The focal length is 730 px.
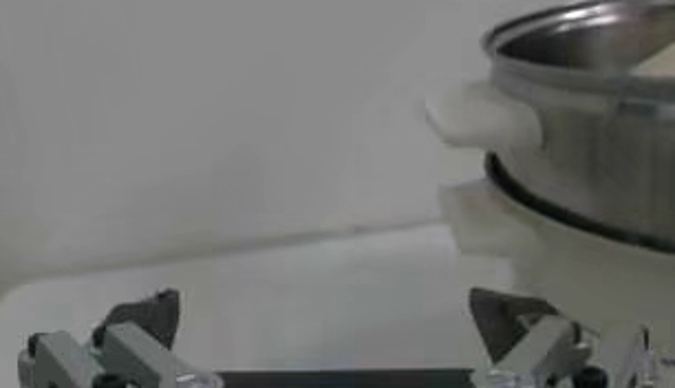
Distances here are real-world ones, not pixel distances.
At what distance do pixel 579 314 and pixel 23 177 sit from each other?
53.4cm

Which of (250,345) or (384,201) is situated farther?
(384,201)

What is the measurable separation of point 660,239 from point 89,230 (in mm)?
549

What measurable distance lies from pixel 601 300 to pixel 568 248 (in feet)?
0.092

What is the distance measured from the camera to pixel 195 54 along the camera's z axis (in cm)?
66.0

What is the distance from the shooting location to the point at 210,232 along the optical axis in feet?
2.357

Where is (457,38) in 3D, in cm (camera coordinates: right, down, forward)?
(11.1, -14.5, 67.5)

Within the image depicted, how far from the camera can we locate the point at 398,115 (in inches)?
27.37

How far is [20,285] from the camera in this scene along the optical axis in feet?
2.365

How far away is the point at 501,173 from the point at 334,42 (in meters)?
0.304

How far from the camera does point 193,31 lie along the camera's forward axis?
2.141ft

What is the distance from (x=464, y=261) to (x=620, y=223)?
1.061 ft

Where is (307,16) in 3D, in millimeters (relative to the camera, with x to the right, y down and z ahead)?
(-28, -163, 656)

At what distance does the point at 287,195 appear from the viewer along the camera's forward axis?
713 mm

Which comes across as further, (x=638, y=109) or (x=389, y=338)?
(x=389, y=338)

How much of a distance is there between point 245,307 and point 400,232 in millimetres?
185

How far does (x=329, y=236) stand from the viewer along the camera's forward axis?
28.59 inches

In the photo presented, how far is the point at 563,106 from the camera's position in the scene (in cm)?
33.0

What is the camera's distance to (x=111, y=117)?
2.208ft

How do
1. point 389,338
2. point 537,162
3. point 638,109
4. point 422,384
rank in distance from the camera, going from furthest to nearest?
point 389,338 > point 537,162 > point 638,109 > point 422,384

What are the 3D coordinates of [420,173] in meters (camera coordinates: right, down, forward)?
(0.079, -0.022, 0.716)

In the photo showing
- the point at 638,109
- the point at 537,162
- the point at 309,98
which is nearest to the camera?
the point at 638,109

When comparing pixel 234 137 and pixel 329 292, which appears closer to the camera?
pixel 329 292
